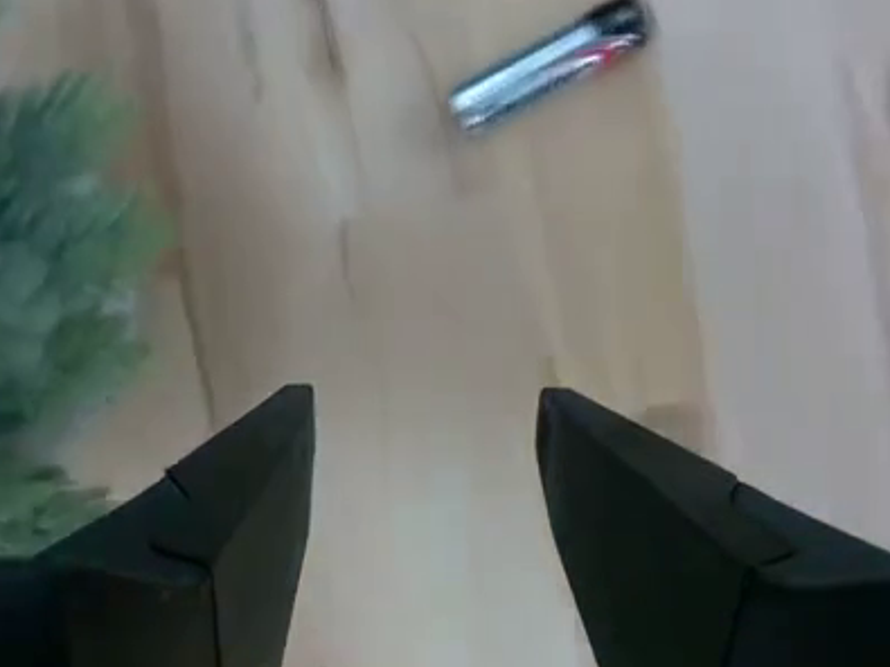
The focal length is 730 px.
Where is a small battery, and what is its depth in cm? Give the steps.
Pixel: (611, 32)
Edge pixels: (458, 119), (648, 11)
Size in pixels = √((648 - 458)² + (119 - 11)²) = 219 px
Real size ≈ 5.6 cm
Depth = focal length × real size / size in pixels = 730 × 5.6 / 219 = 18.7 cm
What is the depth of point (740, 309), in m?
0.189
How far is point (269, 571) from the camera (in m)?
0.077
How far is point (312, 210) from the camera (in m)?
0.197
